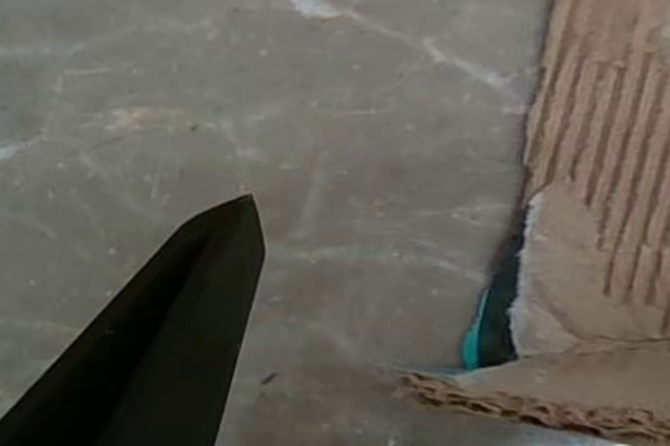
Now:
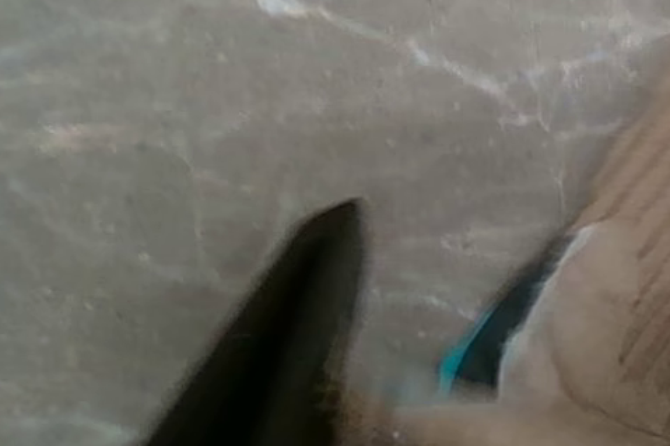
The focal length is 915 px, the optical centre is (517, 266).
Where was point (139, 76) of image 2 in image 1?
[192, 67]
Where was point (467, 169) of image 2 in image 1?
[475, 152]
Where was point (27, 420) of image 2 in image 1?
hidden
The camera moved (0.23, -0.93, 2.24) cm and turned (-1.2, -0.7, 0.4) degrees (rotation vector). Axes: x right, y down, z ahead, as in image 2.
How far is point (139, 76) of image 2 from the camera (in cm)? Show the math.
Same point in image 1: (192, 67)
Lens distortion: small
Corrected for the turn = (192, 67) rotated by (1.2, 0.7, -0.4) degrees = (202, 50)
Shift in x = 202 - 139 = 63 px
Pixels from centre = 202 - 517 = -315 px
Depth = (focal length * move right - pixels from centre * move ahead) / shift = (915 * 0.23 - (-315) * 2.24) / 63 = (210.45 - (-705.6)) / 63 = 916.05 / 63 = 14.5 cm
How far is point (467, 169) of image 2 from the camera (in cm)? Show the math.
Same point in image 1: (475, 152)
Lens distortion: small
Corrected for the turn = (475, 152) rotated by (1.2, 0.7, -0.4) degrees = (485, 133)
Shift in y = 133 - 169 = -36 px
Pixels from centre = 133 - 266 = -133 px
Depth = (focal length * move down - pixels from centre * move ahead) / shift = (915 * (-0.93) - (-133) * 2.24) / (-36) = (-850.95 - (-297.92)) / (-36) = -553.03 / (-36) = 15.4 cm
